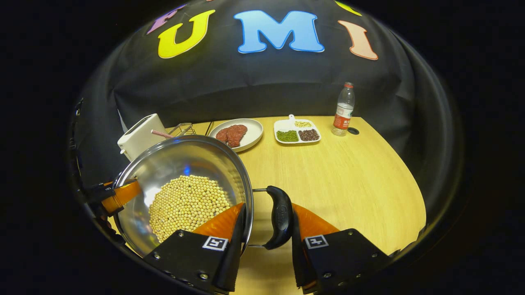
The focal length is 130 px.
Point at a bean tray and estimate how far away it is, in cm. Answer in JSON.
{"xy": [297, 131], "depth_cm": 45.1}
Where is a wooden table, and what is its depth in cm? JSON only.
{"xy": [340, 184], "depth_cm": 27.7}
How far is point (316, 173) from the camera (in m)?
0.319
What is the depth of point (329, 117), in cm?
54.2
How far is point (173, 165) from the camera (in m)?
0.209
